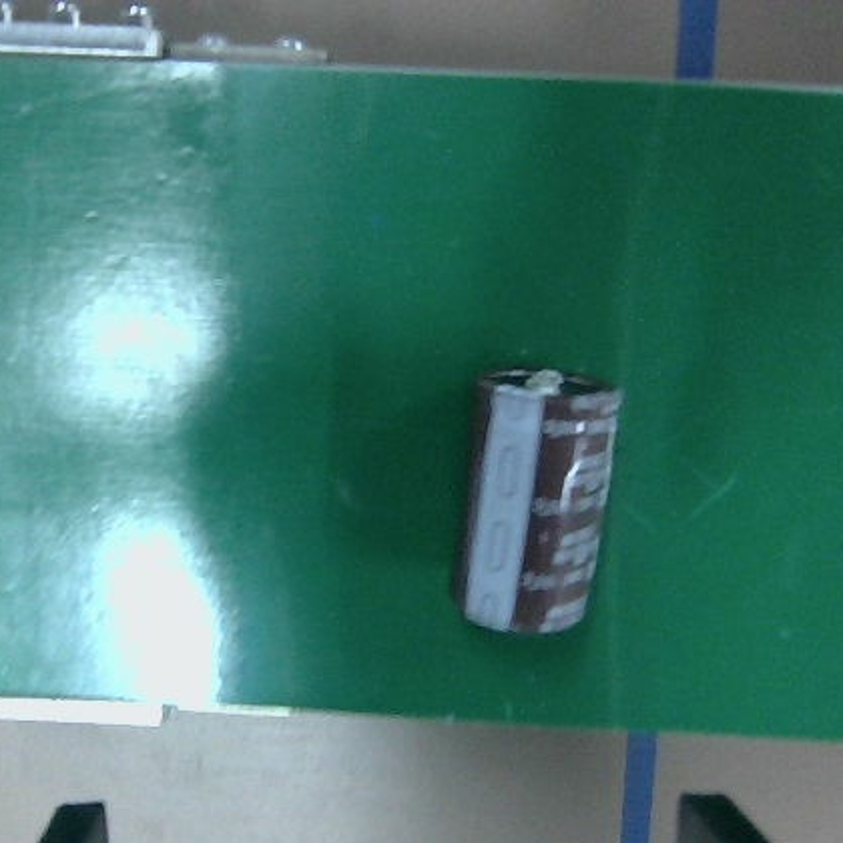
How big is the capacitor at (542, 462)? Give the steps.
Real span ≈ 6.1 cm
Edges: (525, 633), (552, 369)
Span in pixels = √((552 - 525)² + (633 - 369)²) = 265 px
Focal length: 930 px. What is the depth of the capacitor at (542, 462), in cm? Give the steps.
Distance = focal length × real span / span in pixels = 930 × 6.1 / 265 = 21.4 cm
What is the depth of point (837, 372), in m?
0.200
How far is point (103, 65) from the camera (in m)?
0.183
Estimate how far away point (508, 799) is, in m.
0.320
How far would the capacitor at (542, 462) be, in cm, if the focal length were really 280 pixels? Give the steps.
Distance = focal length × real span / span in pixels = 280 × 6.1 / 265 = 6.4 cm
